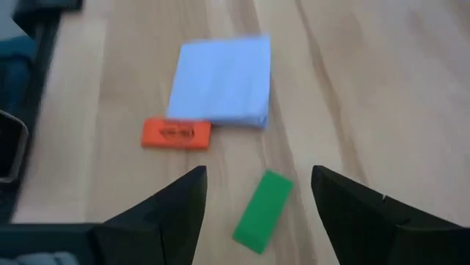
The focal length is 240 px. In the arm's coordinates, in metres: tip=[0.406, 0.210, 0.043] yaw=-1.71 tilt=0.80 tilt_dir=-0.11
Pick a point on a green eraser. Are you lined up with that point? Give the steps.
Green eraser: pixel (262, 210)
Going straight down, the gripper lands at: (255, 193)
Offset right in the picture ~ 0.004 m
Offset up in the picture ~ -0.010 m
Picture right, in the arm's axes = (cos(yaw), sin(yaw)) = (cos(-1.71), sin(-1.71)) = (-0.139, -0.990)
Picture up, in the arm's axes = (-sin(yaw), cos(yaw)) = (0.990, -0.139)
Move = offset right * picture right + offset up * picture up = 0.004 * (-0.139, -0.990) + (-0.010) * (0.990, -0.139) = (-0.010, -0.003) m
Goal = tip + move = (0.406, 0.210) + (-0.010, -0.003) = (0.396, 0.207) m
Length of the move = sqrt((-0.010)**2 + (-0.003)**2) = 0.010 m
Lined up (within 0.02 m)? 0.010 < 0.02, so yes
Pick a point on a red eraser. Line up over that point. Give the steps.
Red eraser: pixel (176, 134)
Going straight down, the gripper lands at: (255, 193)
Offset right in the picture ~ -0.054 m
Offset up in the picture ~ 0.040 m
Picture right, in the arm's axes = (cos(yaw), sin(yaw)) = (cos(-1.71), sin(-1.71)) = (-0.139, -0.990)
Picture up, in the arm's axes = (-sin(yaw), cos(yaw)) = (0.990, -0.139)
Move = offset right * picture right + offset up * picture up = -0.054 * (-0.139, -0.990) + 0.040 * (0.990, -0.139) = (0.047, 0.048) m
Goal = tip + move = (0.406, 0.210) + (0.047, 0.048) = (0.453, 0.258) m
Length of the move = sqrt(0.047**2 + 0.048**2) = 0.067 m
Lined up already (within 0.02 m)? 0.067 >= 0.02, so no
